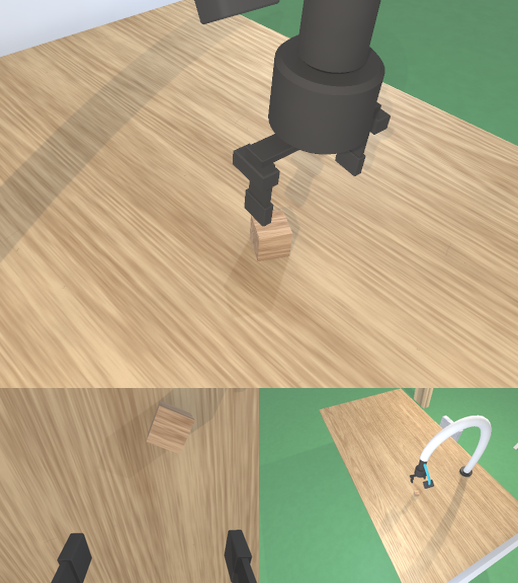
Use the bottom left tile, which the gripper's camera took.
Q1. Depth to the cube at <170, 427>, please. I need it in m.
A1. Roughly 0.174 m.

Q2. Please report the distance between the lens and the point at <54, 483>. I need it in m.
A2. 0.253 m or so.

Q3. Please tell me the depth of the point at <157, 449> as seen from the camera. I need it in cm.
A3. 21.7 cm from the camera.

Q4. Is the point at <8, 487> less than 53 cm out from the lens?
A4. Yep

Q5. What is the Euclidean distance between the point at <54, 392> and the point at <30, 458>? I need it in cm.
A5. ~7.3 cm

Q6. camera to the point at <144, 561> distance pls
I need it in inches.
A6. 11.7 in, roughly.

